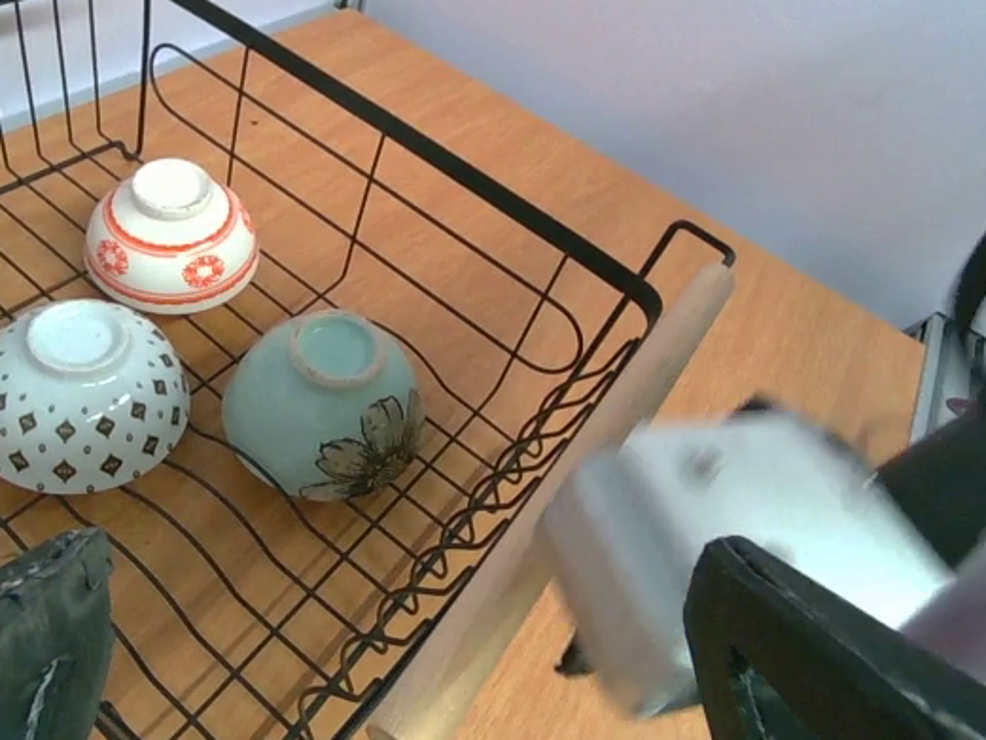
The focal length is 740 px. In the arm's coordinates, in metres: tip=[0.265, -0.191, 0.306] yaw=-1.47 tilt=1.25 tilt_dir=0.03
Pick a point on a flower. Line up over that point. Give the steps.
Flower: pixel (373, 443)
Going straight down, the gripper lands: below the picture
Gap right in the picture ≈ 0.037 m
Gap up in the picture ≈ 0.193 m
Picture right, in the arm's axes = (cos(yaw), sin(yaw)) = (cos(-1.47), sin(-1.47)) = (0.101, -0.995)
Picture up, in the arm's axes = (-sin(yaw), cos(yaw)) = (0.995, 0.101)
Move = gap right × picture right + gap up × picture up = 0.037 × (0.101, -0.995) + 0.193 × (0.995, 0.101) = (0.196, -0.017) m
New position = tip + move = (0.265, -0.191) + (0.196, -0.017) = (0.461, -0.208) m
Distance to move = √(0.196² + (-0.017)²) = 0.197 m
Lined up before moving (within 0.02 m)? 0.197 ≥ 0.02, so no
